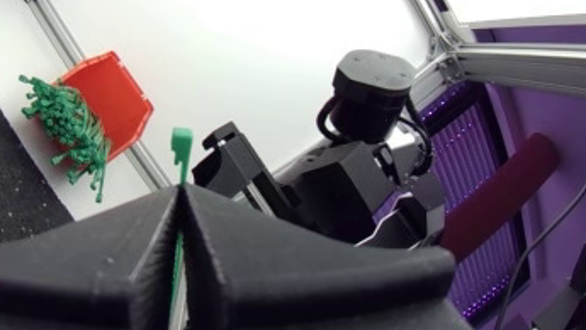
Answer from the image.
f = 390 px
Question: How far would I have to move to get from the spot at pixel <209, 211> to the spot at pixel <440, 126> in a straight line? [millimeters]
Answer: About 2884mm.

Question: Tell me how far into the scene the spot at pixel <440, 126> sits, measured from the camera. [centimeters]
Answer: 272.5cm or so.

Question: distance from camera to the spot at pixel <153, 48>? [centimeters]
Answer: 77.1cm from the camera.

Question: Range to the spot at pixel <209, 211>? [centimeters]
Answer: Approximately 8.3cm.

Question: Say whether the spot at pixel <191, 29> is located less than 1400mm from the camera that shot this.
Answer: Yep.

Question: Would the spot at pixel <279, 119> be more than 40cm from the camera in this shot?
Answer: Yep.

